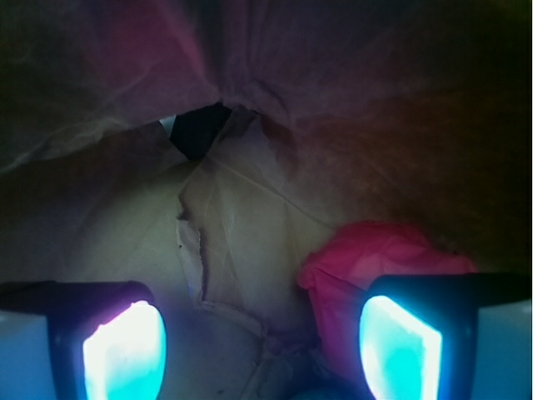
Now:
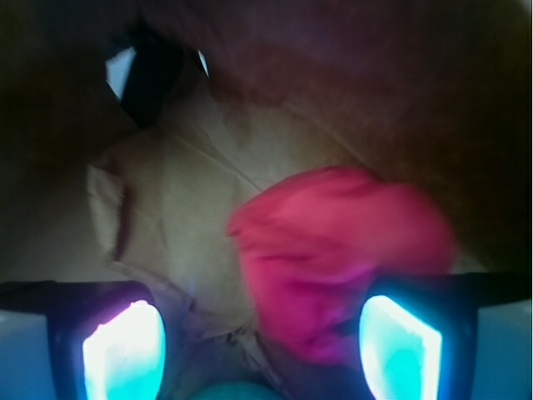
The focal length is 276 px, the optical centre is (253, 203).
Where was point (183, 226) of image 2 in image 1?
[247, 256]
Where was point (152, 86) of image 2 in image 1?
[205, 122]
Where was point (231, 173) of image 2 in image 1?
[282, 202]
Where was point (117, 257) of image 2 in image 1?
[203, 297]
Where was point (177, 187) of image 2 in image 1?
[236, 219]
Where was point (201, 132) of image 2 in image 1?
[253, 164]
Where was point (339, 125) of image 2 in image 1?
[384, 162]
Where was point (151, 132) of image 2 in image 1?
[204, 165]
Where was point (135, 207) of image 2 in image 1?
[206, 245]
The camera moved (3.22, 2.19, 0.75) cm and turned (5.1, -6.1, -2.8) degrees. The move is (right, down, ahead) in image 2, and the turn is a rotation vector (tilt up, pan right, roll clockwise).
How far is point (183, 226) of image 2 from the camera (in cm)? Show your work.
In image 1: (247, 256)
Lens distortion: small
With the camera's turn undone = (247, 256) rotated by (-5.1, 6.1, 2.8) degrees = (273, 283)
Disparity in x = 273 - 183 = 90 px
Pixels from centre = 273 - 253 = 20 px
Depth = (focal length * move right - pixels from centre * move ahead) / disparity = (276 * 3.22 - 20 * 0.75) / 90 = (888.72 - 15) / 90 = 873.72 / 90 = 9.7 cm
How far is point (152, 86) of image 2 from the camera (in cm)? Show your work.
In image 1: (205, 122)
Lens distortion: small
With the camera's turn undone = (205, 122) rotated by (-5.1, 6.1, 2.8) degrees = (239, 147)
Disparity in x = 239 - 152 = 87 px
Pixels from centre = 239 - 253 = -14 px
Depth = (focal length * move right - pixels from centre * move ahead) / disparity = (276 * 3.22 - (-14) * 0.75) / 87 = (888.72 - (-10.5)) / 87 = 899.22 / 87 = 10.3 cm
